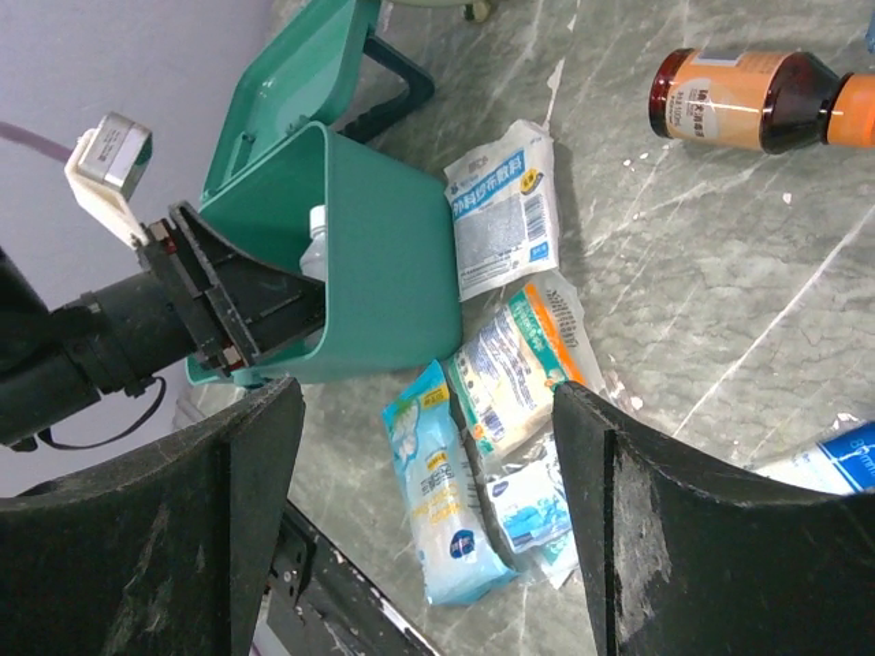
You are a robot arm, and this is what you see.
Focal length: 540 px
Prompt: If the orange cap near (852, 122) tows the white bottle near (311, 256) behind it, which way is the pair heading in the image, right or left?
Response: right

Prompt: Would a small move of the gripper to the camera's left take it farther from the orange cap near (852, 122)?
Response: yes

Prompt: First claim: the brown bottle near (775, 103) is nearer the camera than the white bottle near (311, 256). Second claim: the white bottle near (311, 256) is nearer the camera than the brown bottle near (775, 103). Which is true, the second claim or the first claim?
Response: the first claim

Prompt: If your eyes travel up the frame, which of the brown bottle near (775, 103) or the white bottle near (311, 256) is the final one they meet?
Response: the brown bottle

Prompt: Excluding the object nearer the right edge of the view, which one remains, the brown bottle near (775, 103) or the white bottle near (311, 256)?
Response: the white bottle

